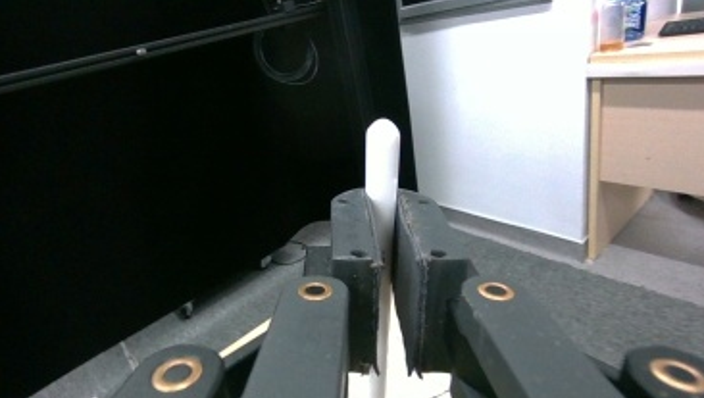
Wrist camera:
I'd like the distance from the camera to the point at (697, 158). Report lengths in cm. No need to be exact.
115
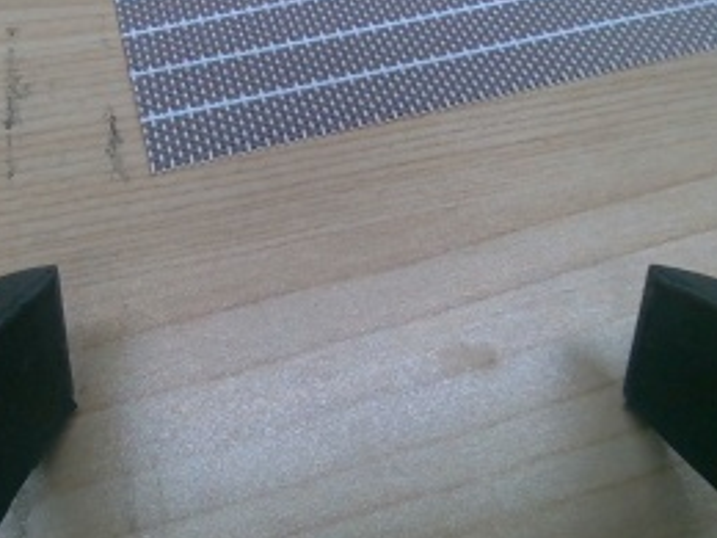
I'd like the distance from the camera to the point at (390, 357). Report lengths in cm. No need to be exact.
10
